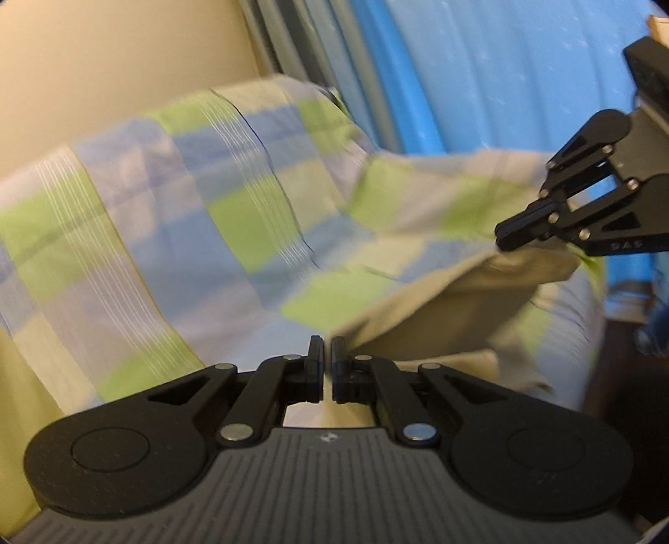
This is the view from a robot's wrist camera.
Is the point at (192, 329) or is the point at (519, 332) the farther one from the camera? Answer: the point at (192, 329)
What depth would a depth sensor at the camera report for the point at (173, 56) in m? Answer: 0.66 m
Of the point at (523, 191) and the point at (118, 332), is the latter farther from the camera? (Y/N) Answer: N
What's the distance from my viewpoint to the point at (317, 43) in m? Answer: 0.70 m
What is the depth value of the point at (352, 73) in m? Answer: 0.71 m
